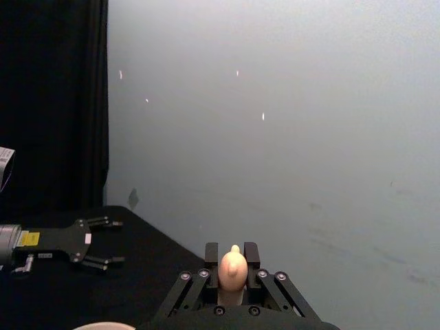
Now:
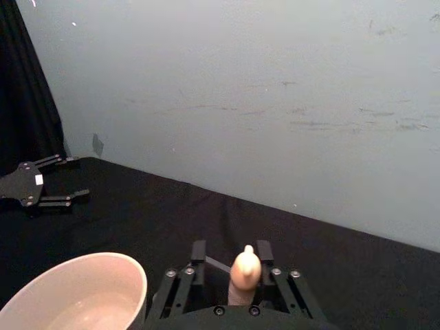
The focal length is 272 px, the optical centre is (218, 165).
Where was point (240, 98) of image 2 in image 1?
[270, 204]
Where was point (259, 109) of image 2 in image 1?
[285, 218]
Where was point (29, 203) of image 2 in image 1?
[75, 260]
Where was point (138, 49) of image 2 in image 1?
[193, 136]
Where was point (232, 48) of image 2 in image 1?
[272, 162]
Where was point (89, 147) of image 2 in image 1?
[125, 198]
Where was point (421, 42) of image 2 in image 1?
[433, 211]
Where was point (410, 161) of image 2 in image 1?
[417, 312]
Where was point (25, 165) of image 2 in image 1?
[80, 221]
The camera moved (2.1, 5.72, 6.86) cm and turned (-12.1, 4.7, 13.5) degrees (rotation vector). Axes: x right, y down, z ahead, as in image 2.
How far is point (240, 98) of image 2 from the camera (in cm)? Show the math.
In image 1: (270, 204)
Lens distortion: small
With the camera's turn undone = (270, 204) rotated by (12.1, -4.7, -13.5) degrees = (248, 136)
Disparity in y = 136 − 98 = 38 px
Pixels from centre = 136 − 165 = -29 px
Depth = (focal length × move down − pixels from centre × move ahead) / disparity = (272 × 5.72 − (-29) × 6.86) / 38 = (1555.84 − (-198.94)) / 38 = 1754.78 / 38 = 46.2 cm
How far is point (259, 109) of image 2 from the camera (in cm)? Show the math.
In image 1: (285, 218)
Lens distortion: small
With the camera's turn undone = (285, 218) rotated by (12.1, -4.7, -13.5) degrees = (265, 146)
Disparity in y = 146 − 109 = 37 px
Pixels from centre = 146 − 165 = -19 px
Depth = (focal length × move down − pixels from centre × move ahead) / disparity = (272 × 5.72 − (-19) × 6.86) / 37 = (1555.84 − (-130.34)) / 37 = 1686.18 / 37 = 45.6 cm
